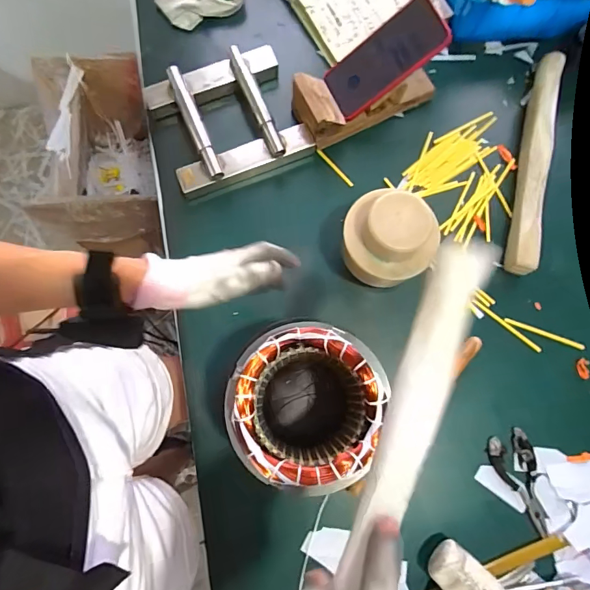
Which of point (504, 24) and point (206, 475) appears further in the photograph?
point (504, 24)

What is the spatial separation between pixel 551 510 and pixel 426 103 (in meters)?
0.57

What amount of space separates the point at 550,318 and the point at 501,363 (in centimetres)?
9.5

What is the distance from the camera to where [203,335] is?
0.55 m

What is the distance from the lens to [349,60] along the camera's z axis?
0.57 metres

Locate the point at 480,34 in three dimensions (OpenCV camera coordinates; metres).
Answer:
(0.282, -0.396, 0.623)

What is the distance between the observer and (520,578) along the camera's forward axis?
0.47 m

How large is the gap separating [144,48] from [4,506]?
61.8 centimetres

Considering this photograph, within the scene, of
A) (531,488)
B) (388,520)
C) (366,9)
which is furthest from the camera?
(366,9)

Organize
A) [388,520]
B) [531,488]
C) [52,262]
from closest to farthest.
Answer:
[388,520]
[52,262]
[531,488]

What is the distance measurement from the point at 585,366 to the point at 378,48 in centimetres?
50.6

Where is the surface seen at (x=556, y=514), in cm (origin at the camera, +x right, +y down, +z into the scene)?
(31.4, 26.4, 49.0)

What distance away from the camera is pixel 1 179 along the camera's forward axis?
132.1cm

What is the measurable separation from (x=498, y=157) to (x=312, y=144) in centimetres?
27.4

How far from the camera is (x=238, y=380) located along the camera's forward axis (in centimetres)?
39.6

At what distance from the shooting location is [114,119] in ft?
3.67

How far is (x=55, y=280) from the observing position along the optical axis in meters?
0.33

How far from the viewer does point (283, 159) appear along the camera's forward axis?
58.1 cm

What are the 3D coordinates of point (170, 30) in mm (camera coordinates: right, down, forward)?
(-196, -413, 640)

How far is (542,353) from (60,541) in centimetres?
57.1

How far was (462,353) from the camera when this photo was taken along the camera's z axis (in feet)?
1.71

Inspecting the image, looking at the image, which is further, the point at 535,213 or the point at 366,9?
the point at 366,9
